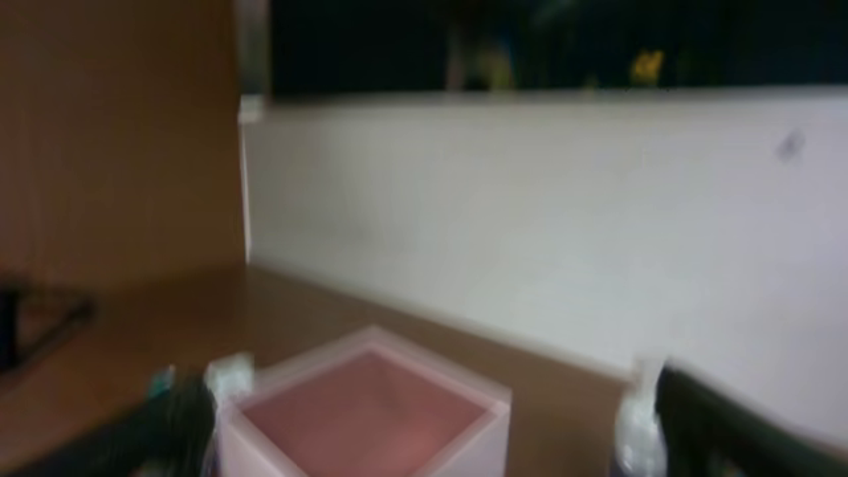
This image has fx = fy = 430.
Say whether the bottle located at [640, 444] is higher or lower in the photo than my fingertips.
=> lower
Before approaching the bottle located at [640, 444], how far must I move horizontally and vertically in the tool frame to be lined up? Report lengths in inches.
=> right: 6.4 inches / down: 7.8 inches
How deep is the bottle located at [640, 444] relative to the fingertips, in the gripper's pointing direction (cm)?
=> 15.2 centimetres
